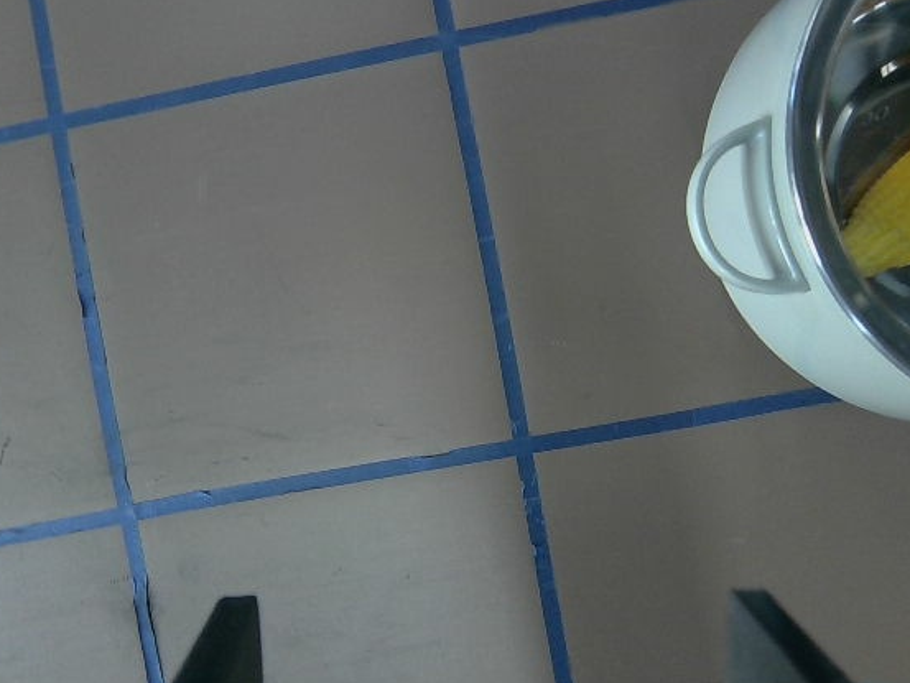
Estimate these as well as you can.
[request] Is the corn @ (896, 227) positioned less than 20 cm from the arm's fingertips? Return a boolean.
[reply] False
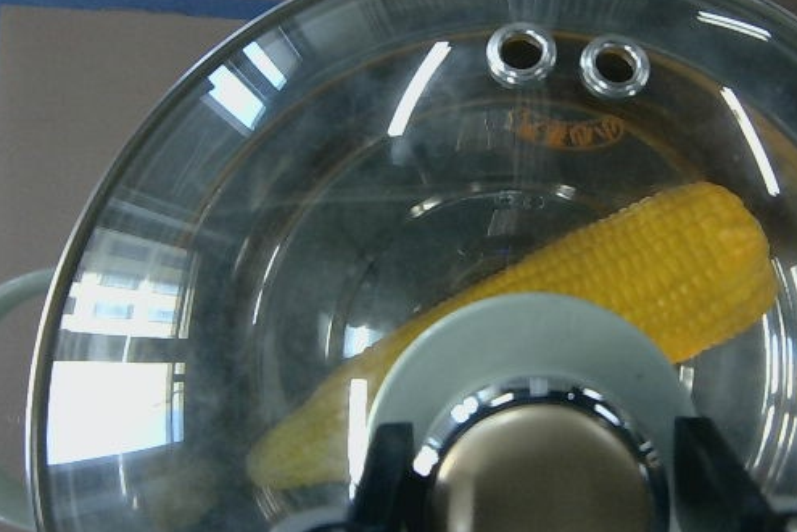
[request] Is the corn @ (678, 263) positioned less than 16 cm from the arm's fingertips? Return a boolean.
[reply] True
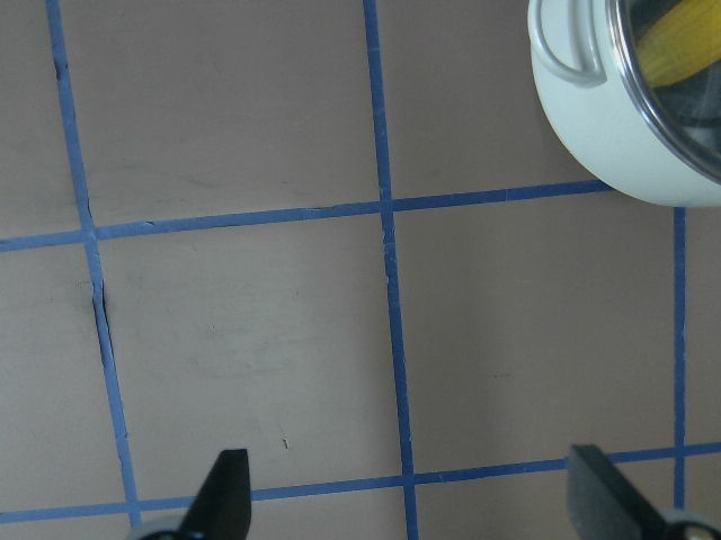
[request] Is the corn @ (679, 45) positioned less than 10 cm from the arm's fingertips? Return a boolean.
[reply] False
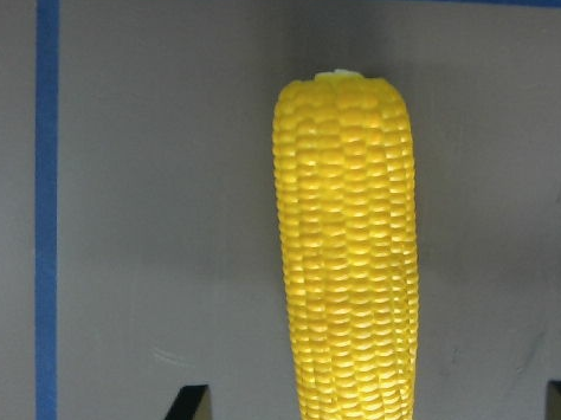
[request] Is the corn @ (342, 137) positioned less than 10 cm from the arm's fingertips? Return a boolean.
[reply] True
